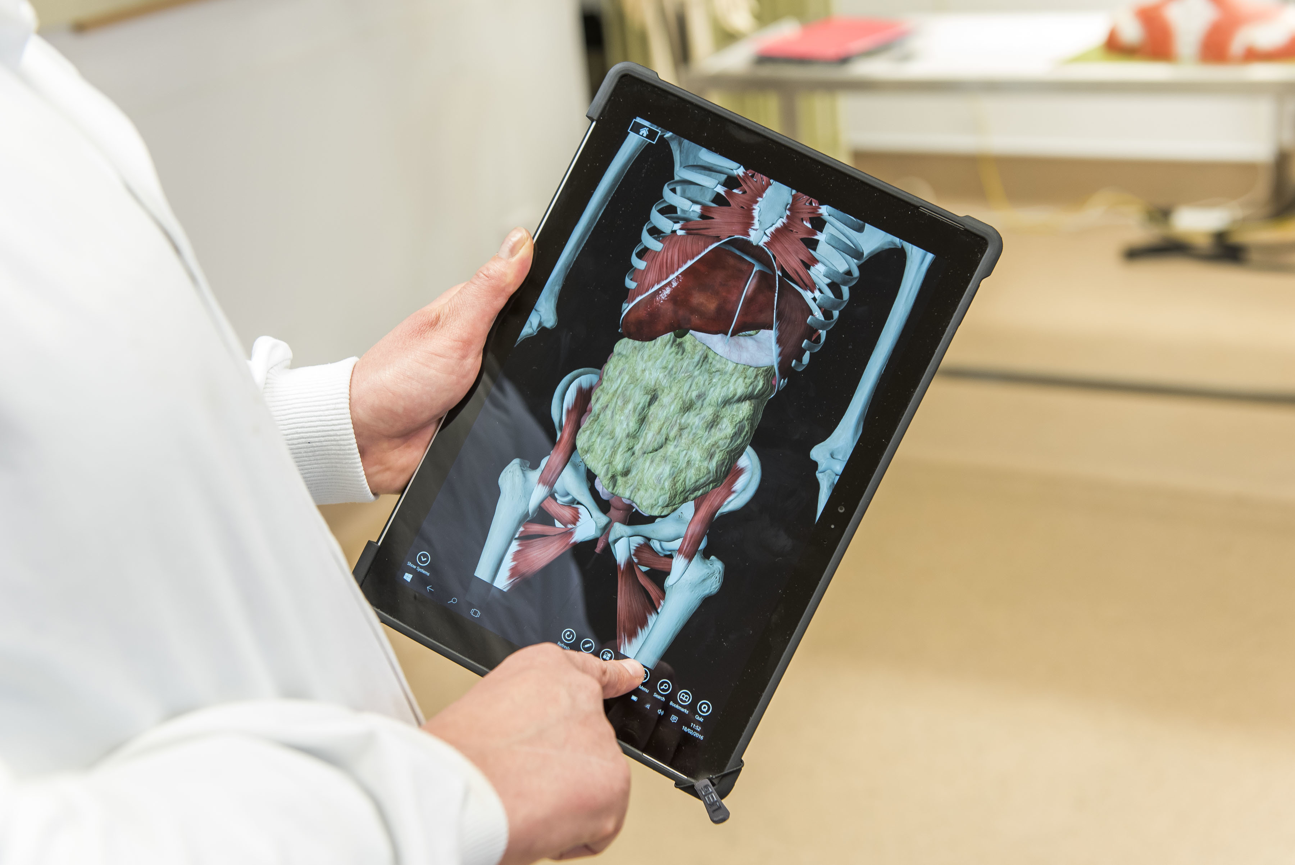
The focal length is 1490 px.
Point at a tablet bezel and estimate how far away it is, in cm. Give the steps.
Position in the image: (864, 463)
Edges: (486, 670), (843, 167)
Span in pixels = √((843 − 486)² + (670 − 167)²) = 617 px
Actual span ≈ 30.0 cm
Depth = focal length × actual span ÷ span in pixels = 1490 × 30.0 ÷ 617 = 72.4 cm
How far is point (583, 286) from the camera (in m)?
0.765
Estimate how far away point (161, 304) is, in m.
0.518
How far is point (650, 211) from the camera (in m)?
0.755
